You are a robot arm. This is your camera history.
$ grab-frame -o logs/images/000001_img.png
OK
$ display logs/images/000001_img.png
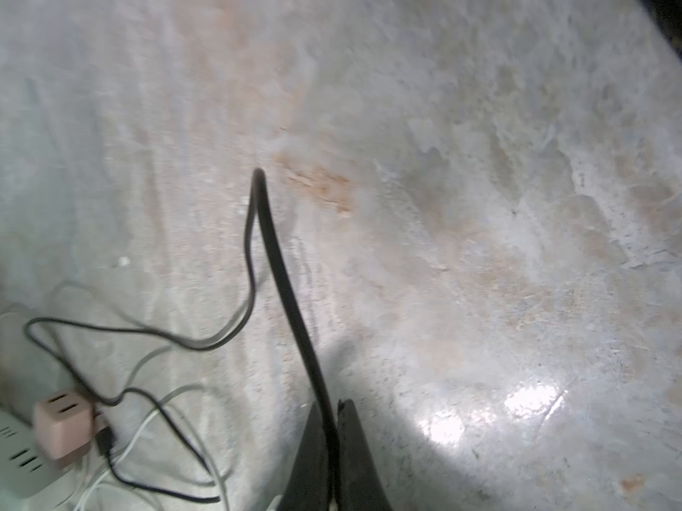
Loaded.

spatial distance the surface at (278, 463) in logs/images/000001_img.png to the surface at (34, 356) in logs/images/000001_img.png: 10.7 inches.
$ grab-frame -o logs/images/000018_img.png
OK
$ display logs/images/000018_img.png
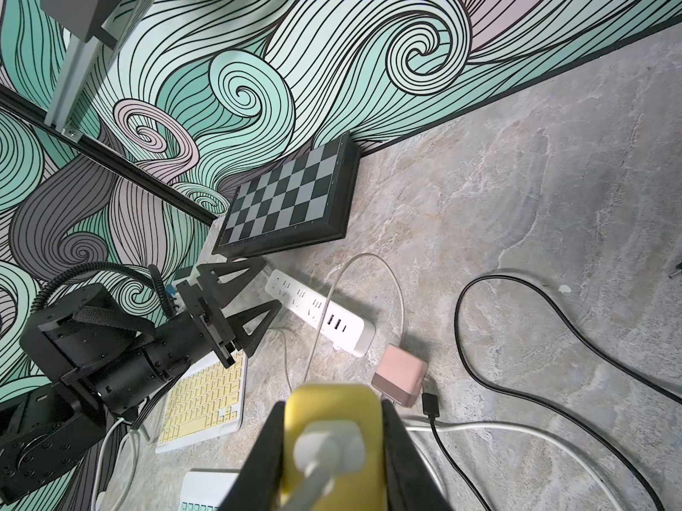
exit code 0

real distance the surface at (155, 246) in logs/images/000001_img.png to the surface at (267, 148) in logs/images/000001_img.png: 4.5 inches.
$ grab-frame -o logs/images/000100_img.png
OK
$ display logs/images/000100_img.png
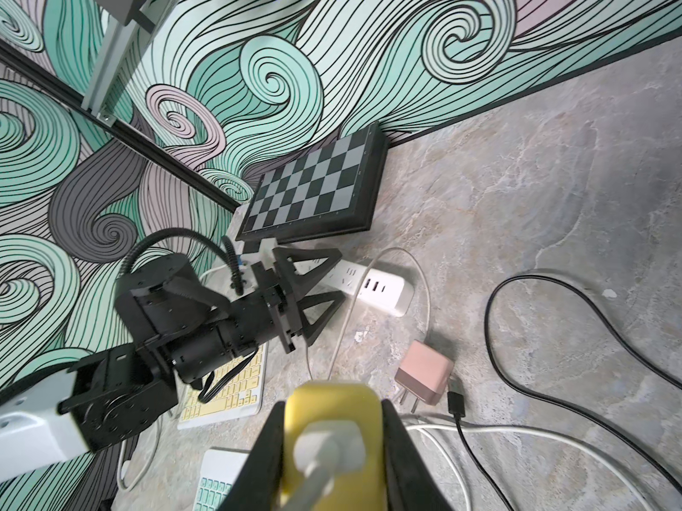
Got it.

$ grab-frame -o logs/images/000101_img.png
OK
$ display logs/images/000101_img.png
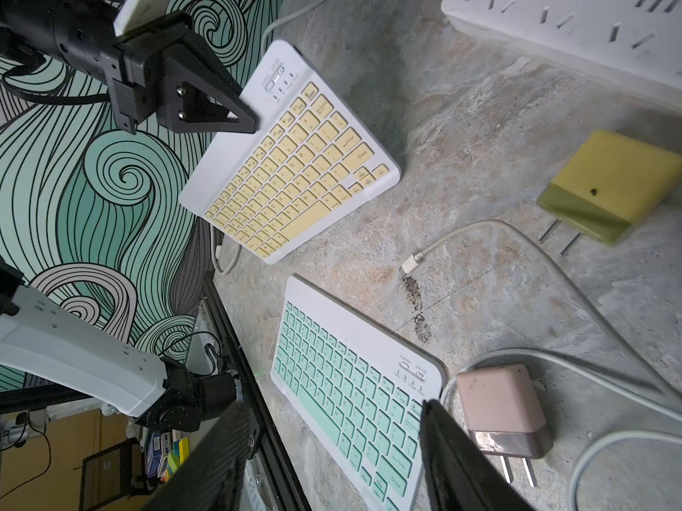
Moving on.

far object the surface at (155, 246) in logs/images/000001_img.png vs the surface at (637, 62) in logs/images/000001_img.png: The surface at (155, 246) in logs/images/000001_img.png.
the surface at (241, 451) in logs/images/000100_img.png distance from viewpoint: 16.7 inches.
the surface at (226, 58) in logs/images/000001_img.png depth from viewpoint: 6.8 inches.
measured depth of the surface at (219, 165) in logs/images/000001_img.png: 7.3 inches.
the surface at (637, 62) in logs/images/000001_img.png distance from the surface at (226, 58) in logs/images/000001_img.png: 8.1 inches.
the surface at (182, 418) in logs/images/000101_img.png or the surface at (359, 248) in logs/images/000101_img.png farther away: The surface at (182, 418) in logs/images/000101_img.png.
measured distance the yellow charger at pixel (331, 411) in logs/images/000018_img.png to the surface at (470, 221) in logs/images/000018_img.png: 12.1 inches.
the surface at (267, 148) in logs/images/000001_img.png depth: 6.9 inches.
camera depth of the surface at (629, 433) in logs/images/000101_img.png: 6.0 inches.
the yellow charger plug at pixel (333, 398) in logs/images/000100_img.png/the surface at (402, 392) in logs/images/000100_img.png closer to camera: The yellow charger plug at pixel (333, 398) in logs/images/000100_img.png.
